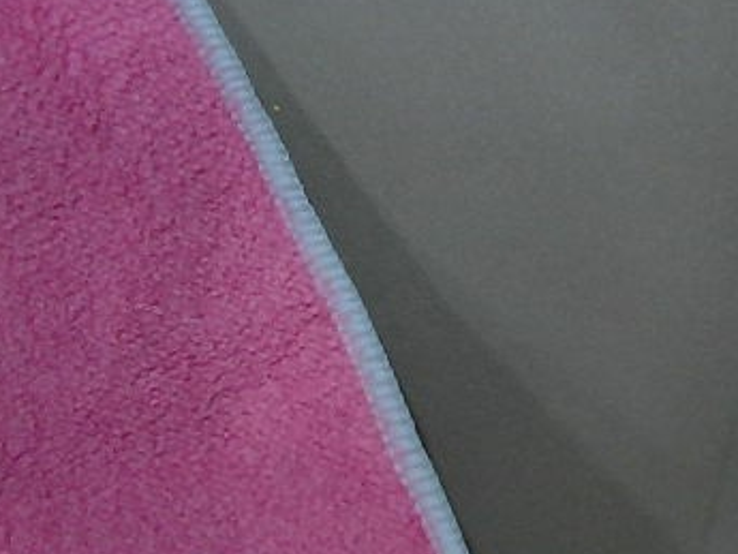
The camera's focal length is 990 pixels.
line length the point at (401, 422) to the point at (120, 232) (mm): 70
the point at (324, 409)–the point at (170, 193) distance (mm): 55
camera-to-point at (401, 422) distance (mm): 196
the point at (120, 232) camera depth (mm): 211
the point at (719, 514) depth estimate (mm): 184
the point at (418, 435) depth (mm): 199
